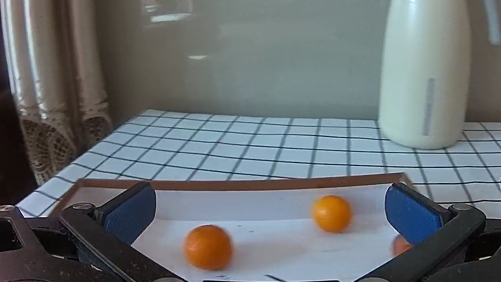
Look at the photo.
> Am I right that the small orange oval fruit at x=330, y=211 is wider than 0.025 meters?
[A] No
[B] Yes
B
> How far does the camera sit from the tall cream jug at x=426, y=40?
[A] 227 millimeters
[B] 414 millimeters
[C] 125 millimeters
B
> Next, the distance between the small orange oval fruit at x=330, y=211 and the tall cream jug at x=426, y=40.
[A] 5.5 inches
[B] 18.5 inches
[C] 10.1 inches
C
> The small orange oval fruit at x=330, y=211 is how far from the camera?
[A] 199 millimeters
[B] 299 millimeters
B
